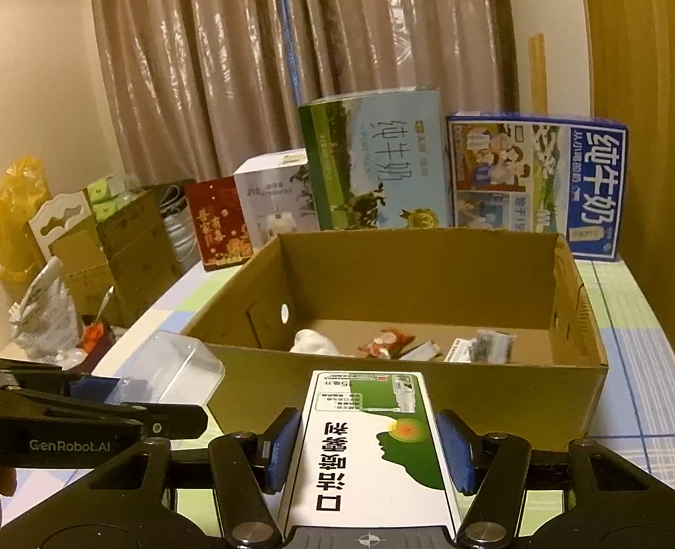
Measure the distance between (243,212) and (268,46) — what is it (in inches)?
41.31

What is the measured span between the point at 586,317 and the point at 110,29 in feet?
7.187

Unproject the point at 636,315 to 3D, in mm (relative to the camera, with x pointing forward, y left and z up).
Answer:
(412, -390, -42)

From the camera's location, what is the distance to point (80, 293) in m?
1.156

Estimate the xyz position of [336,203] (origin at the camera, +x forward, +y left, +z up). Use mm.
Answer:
(612, 2, 110)

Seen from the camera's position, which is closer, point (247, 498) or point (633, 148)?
point (247, 498)

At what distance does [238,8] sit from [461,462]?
1.741 meters

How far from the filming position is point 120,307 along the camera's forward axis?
1.179 metres

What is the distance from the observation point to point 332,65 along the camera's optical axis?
1.352m

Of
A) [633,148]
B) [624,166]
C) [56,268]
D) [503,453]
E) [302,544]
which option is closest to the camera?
[302,544]

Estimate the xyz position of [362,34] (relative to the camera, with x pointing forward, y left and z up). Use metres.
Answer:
(1.282, -0.074, 0.898)

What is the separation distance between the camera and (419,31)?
1.202 m

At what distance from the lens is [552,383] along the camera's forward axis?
0.215 meters

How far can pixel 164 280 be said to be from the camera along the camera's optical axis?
1.442 metres

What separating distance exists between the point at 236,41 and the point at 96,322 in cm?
118.2

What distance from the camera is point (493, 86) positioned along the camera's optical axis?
122.7 centimetres

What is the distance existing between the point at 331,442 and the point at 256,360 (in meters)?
0.192

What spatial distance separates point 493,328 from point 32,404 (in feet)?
1.488

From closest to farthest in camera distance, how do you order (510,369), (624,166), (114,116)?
1. (510,369)
2. (624,166)
3. (114,116)

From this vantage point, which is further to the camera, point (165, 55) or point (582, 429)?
point (165, 55)

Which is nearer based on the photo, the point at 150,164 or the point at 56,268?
the point at 56,268

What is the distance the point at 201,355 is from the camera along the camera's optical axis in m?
0.215

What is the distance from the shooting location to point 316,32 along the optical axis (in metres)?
1.278
